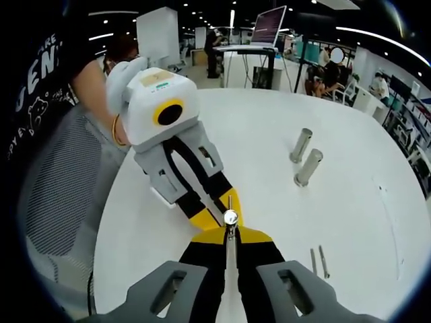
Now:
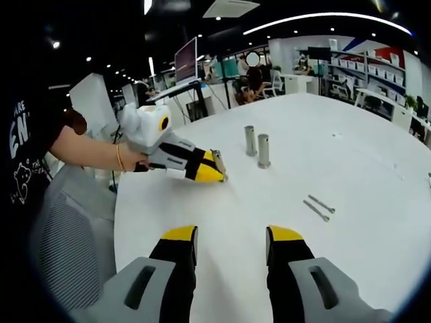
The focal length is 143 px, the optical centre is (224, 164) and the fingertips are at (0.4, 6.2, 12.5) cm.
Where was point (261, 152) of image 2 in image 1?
[306, 167]
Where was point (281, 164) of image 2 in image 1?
[317, 192]
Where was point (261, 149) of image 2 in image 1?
[308, 165]
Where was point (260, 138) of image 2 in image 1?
[313, 153]
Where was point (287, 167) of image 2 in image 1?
[321, 200]
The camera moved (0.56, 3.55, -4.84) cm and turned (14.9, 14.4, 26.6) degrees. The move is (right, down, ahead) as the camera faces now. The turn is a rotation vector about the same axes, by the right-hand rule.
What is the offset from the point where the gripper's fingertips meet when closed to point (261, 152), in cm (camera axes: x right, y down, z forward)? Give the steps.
Match in image 1: (306, 167)
Lens distortion: too large to triangulate
Depth by eye ≈ 25.4 cm
Right of the camera = (x - centre x) · depth / focal length = (261 - 224) · 25.4 / 143 = 6.6 cm
Down from the camera = (y - centre y) · depth / focal length = (152 - 164) · 25.4 / 143 = -2.1 cm
Offset = (right, down, depth) - fingertips = (6.6, -2.1, 25.4) - (0.4, 6.2, 12.5) = (6.2, -8.3, 12.9) cm
Would closing now pinch that exact spot? no
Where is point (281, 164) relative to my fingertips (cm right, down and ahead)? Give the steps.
Match in image 1: (317, 192)
Lens distortion: too large to triangulate
Depth by eye ≈ 26.8 cm
Right of the camera ≈ 11.3 cm
Down from the camera ≈ 0.0 cm
Offset = (right, down, depth) - fingertips = (11.3, 0.0, 26.8) - (0.4, 6.2, 12.5) = (10.9, -6.2, 14.3) cm
Would closing now pinch that exact spot? no
